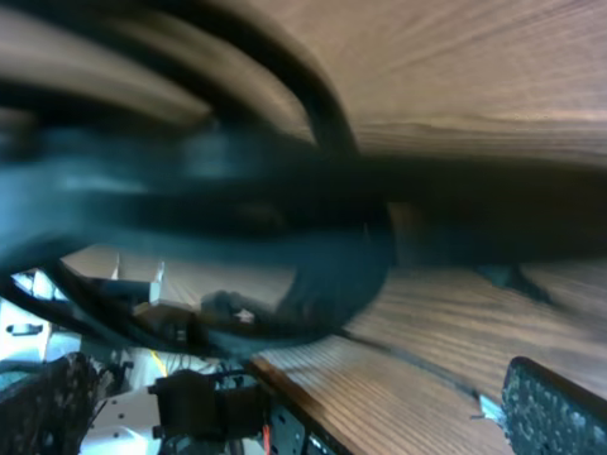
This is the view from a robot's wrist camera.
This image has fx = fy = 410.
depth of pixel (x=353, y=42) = 539 millimeters.
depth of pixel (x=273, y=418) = 508 millimeters.
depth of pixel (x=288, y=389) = 533 millimeters.
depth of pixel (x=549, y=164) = 320 millimeters.
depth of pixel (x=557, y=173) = 315 millimeters.
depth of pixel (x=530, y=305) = 316 millimeters.
